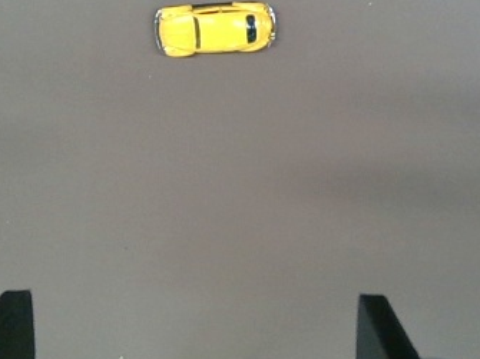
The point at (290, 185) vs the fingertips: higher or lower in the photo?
higher
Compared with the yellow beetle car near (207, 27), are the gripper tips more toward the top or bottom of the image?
bottom
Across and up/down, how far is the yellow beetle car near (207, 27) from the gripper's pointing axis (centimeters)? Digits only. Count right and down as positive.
(-1.3, -9.0)
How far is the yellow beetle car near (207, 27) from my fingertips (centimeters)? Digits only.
35.8
